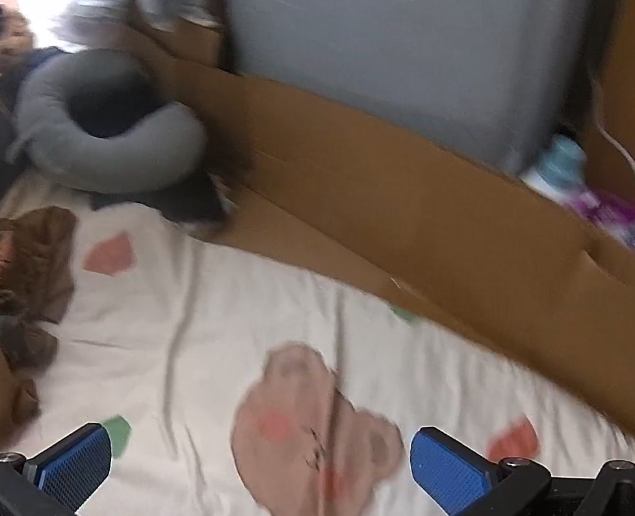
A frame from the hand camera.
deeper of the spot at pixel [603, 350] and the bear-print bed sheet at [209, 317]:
bear-print bed sheet at [209, 317]
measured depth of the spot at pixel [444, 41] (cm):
50
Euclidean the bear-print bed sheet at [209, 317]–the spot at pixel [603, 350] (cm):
48
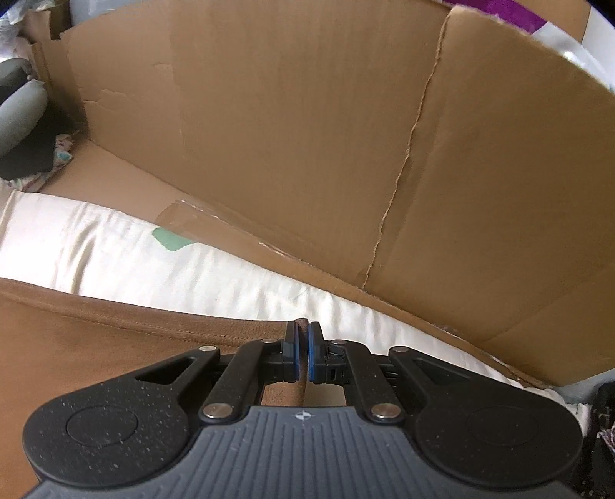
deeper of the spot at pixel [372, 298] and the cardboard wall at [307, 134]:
spot at pixel [372, 298]
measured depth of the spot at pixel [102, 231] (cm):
23
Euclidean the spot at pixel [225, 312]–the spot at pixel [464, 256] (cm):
16
